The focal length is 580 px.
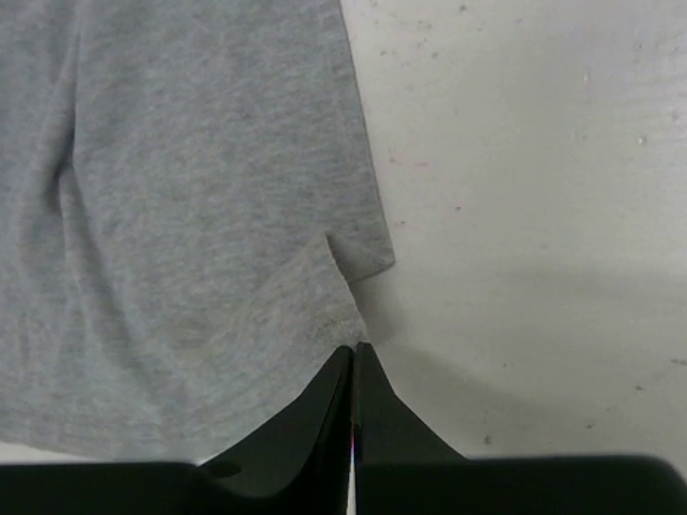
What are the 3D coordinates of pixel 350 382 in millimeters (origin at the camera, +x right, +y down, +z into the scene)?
(1, 26, 120)

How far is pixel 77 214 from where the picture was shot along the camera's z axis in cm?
27.7

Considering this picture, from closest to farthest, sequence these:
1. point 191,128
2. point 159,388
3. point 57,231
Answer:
point 191,128 → point 159,388 → point 57,231

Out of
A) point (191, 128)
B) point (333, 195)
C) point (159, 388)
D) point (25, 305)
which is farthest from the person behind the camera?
point (25, 305)

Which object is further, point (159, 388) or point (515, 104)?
point (159, 388)

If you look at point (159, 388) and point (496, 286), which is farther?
point (159, 388)

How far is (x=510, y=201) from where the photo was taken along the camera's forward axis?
0.16m

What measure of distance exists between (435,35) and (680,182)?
0.08m

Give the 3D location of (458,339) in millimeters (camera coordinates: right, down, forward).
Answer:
(34, 25, 170)

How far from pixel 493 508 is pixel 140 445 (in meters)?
0.27

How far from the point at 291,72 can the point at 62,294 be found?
0.567ft

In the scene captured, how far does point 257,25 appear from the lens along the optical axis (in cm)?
21.2

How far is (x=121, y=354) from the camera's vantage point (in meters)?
0.26

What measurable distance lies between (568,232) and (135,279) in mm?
183

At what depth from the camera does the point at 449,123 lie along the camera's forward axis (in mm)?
170

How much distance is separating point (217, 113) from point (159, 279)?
7.4 centimetres

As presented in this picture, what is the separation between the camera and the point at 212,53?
22.5 cm

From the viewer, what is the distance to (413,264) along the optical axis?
179 millimetres

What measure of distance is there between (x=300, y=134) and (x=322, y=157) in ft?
0.04

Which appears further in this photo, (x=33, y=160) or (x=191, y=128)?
(x=33, y=160)

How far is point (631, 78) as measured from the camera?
0.459ft

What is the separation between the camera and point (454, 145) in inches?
6.64

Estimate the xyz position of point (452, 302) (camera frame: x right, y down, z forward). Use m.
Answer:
(0.033, 0.014, 0.171)
